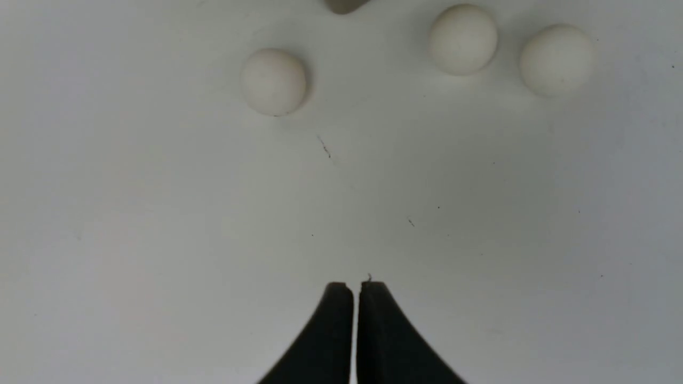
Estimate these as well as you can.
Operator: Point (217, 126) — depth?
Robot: Point (217, 126) sits about 31.5 centimetres away.
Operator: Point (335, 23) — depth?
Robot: Point (335, 23) sits about 32.0 centimetres away.
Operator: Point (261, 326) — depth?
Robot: Point (261, 326) sits about 28.6 centimetres away.
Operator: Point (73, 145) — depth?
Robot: Point (73, 145) sits about 32.3 centimetres away.
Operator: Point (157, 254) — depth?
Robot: Point (157, 254) sits about 30.2 centimetres away.
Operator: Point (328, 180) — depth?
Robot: Point (328, 180) sits about 29.9 centimetres away.
